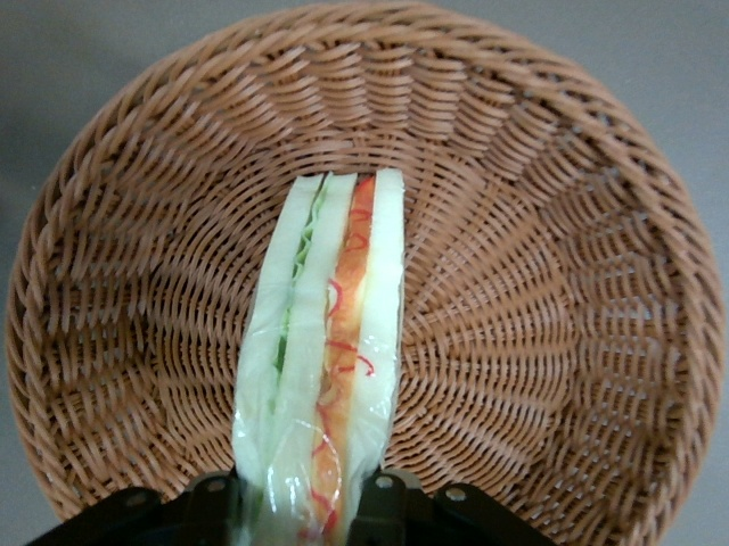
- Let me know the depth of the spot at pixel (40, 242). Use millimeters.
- Approx. 169 mm
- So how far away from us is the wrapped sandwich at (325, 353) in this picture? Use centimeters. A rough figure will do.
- Approx. 14 cm
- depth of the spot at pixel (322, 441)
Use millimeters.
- Approx. 125 mm
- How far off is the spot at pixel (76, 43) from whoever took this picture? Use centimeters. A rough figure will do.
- Approx. 21 cm
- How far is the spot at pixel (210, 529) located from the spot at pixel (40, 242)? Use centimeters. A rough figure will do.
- Approx. 14 cm
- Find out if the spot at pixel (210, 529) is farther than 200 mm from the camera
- No
